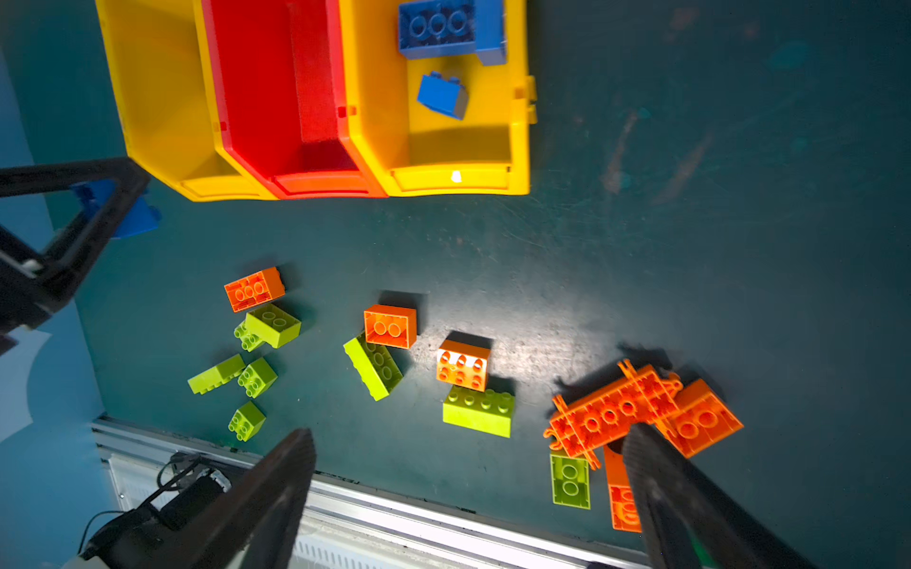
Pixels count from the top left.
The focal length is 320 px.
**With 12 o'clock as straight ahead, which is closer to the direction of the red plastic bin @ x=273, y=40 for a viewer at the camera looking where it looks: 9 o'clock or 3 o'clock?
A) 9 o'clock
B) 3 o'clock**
A) 9 o'clock

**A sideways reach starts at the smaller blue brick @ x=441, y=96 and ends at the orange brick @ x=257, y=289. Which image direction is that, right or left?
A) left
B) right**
A) left

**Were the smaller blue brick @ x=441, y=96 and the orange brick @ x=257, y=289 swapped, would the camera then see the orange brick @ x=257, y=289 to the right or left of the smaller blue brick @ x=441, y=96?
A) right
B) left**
A) right

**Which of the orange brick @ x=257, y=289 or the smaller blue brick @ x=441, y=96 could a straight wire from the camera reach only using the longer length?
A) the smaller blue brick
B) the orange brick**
B) the orange brick

